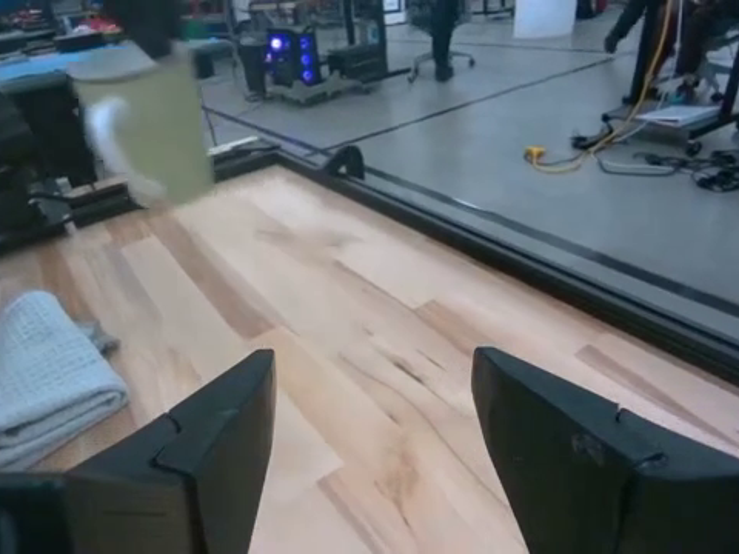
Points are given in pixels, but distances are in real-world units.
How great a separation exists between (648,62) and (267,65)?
3108mm

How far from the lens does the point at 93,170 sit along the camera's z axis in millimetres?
940

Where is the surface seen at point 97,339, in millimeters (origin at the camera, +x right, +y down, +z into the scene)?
(-229, 52, 402)

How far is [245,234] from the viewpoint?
1.879ft

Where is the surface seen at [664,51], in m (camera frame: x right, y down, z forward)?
(1.553, -1.195, 2.780)

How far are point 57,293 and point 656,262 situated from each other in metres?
2.00

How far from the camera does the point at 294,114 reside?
162.25 inches

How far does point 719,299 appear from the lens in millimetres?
1717

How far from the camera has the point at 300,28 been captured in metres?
4.24

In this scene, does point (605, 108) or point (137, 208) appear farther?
point (605, 108)

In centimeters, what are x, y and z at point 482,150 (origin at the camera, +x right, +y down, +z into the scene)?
(67.9, -77.2, 311.4)

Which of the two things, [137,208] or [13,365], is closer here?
[13,365]

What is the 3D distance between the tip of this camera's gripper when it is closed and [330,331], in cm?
30.2

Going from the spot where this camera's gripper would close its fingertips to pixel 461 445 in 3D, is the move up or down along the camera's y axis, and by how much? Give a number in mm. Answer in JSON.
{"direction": "down", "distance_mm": 82}

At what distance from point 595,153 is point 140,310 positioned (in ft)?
9.56

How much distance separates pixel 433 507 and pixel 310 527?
67mm

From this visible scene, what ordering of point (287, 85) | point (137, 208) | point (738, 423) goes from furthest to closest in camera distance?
point (287, 85)
point (137, 208)
point (738, 423)

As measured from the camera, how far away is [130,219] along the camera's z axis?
64.4cm

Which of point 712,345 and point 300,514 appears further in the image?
point 712,345

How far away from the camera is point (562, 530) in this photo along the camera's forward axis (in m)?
0.08

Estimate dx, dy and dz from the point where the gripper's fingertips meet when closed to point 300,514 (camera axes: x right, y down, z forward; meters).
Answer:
(-0.039, 0.112, 0.162)

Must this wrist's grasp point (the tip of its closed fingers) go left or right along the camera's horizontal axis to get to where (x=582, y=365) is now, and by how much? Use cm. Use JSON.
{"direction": "right", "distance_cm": 14.5}

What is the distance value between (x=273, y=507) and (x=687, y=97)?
3.44 meters

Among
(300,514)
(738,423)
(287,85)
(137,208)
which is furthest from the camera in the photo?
(287,85)

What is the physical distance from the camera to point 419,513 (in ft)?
0.88

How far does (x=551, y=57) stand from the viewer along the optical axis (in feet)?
15.55

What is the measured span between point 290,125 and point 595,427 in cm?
404.0
